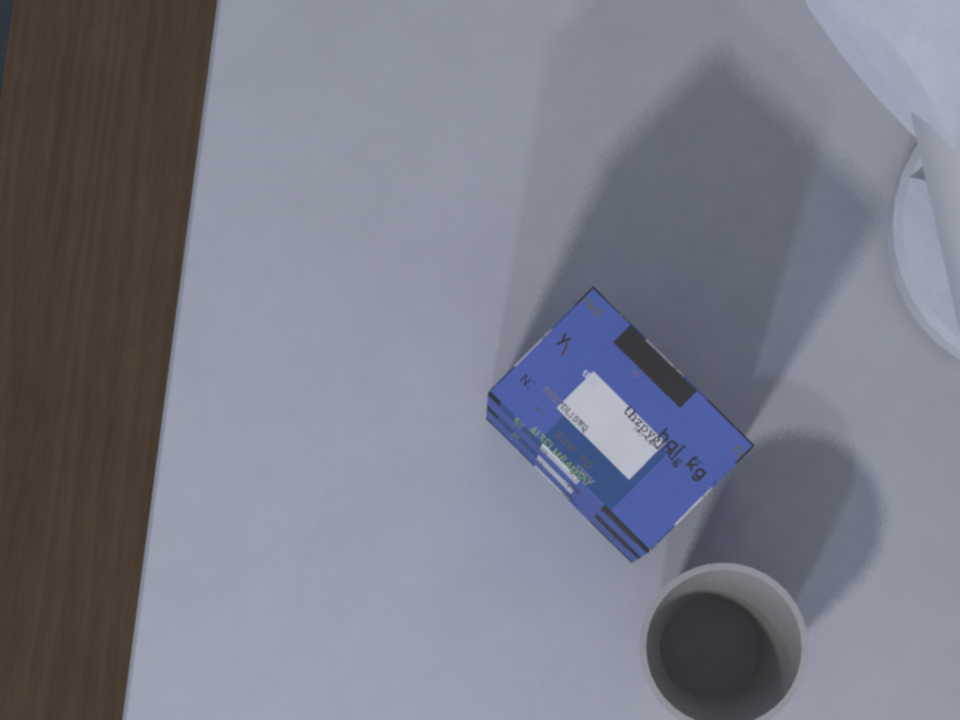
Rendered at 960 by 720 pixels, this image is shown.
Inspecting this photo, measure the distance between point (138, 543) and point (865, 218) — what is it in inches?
32.52

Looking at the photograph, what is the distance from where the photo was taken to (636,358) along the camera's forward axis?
165.3 centimetres

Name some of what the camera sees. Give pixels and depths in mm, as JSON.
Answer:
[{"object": "cup", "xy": [723, 645], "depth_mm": 1825}]

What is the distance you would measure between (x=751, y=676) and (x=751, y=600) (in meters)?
0.052

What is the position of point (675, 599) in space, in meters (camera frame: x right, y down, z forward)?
(0.088, 0.107, 1.773)

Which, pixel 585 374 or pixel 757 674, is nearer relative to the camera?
pixel 585 374

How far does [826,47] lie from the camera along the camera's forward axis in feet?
6.071

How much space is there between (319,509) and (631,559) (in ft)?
0.486

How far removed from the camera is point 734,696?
71.16 inches

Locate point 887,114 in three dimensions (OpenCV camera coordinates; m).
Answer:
(0.191, -0.115, 1.848)

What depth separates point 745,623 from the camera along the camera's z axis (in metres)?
1.826

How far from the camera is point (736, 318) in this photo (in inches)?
72.46

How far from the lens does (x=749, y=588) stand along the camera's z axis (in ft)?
5.771

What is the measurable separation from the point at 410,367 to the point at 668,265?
0.424 ft

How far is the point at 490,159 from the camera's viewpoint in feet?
6.056

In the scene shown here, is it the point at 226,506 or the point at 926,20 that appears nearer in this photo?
the point at 926,20

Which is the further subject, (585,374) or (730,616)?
(730,616)

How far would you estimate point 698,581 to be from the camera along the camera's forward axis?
5.743 ft
